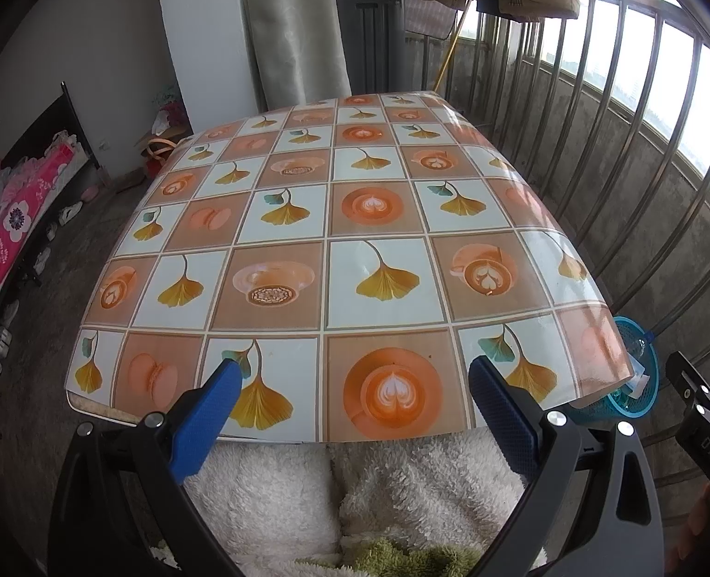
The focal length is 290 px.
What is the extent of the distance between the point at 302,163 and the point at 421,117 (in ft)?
0.892

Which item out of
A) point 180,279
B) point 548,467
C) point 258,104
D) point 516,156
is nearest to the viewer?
point 548,467

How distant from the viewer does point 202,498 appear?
0.487 ft

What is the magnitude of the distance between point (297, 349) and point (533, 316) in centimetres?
19.3

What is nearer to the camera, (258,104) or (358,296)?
(358,296)

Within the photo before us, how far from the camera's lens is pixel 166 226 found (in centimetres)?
29.7

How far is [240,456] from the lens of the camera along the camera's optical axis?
0.176 m

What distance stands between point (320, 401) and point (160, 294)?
0.192 metres

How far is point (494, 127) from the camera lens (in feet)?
4.113

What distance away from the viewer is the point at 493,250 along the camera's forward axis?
25.0 cm

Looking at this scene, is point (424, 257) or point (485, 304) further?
point (424, 257)

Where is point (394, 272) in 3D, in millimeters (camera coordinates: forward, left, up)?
(242, -34, 13)

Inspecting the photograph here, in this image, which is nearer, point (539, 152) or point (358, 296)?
point (358, 296)

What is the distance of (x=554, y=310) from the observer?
0.669 ft

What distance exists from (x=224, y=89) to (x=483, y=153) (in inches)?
36.00

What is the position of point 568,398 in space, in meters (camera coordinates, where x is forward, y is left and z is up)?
(0.160, -0.163, -0.085)

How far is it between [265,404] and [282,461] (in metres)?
0.057

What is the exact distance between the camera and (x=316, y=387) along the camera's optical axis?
0.186 m

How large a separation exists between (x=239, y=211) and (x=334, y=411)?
0.799 feet

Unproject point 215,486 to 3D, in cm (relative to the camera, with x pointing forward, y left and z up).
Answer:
(15.7, 10.6, -15.1)

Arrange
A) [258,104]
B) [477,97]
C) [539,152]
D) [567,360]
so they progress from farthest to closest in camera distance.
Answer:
1. [477,97]
2. [539,152]
3. [258,104]
4. [567,360]

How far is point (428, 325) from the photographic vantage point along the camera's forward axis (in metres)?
0.211

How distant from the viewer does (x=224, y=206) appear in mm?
312
